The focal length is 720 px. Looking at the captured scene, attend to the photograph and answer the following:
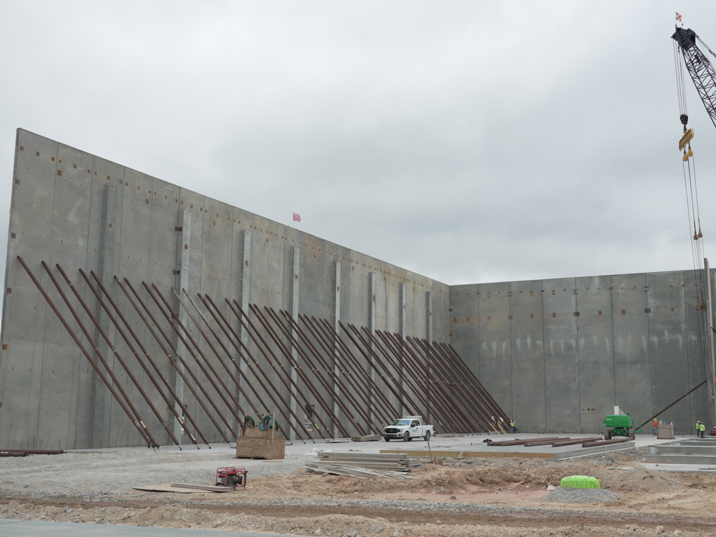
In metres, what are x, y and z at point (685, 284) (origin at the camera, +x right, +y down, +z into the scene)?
(20.39, 1.02, 43.51)

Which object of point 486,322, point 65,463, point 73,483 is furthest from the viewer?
point 486,322

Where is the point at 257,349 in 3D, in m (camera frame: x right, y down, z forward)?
(-4.57, 3.72, 33.11)

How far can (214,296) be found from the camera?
31533 mm

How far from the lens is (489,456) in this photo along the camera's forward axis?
23.0 metres

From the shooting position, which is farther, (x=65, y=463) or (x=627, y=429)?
(x=627, y=429)

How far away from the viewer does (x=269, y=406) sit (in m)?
32.9

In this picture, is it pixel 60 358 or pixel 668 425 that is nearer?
pixel 60 358

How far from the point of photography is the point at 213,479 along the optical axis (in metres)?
16.9

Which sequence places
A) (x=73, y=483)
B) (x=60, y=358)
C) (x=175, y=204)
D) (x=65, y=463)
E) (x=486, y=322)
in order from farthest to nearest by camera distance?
(x=486, y=322)
(x=175, y=204)
(x=60, y=358)
(x=65, y=463)
(x=73, y=483)

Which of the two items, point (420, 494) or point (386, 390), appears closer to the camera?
point (420, 494)

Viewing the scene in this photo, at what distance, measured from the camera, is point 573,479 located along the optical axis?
51.5ft

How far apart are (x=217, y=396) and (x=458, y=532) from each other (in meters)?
22.4

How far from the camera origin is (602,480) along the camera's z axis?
17.4 meters

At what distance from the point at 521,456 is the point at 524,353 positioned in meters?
25.9

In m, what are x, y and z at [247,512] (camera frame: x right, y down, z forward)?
(-1.77, 3.93, 11.67)

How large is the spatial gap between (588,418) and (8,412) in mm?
34029

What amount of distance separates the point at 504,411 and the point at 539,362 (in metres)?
4.02

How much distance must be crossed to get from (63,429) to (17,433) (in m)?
1.64

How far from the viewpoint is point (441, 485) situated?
17731 millimetres

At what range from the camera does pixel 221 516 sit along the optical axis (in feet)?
35.0

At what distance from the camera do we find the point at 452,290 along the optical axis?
51.0 m

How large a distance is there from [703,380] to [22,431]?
36.6 m
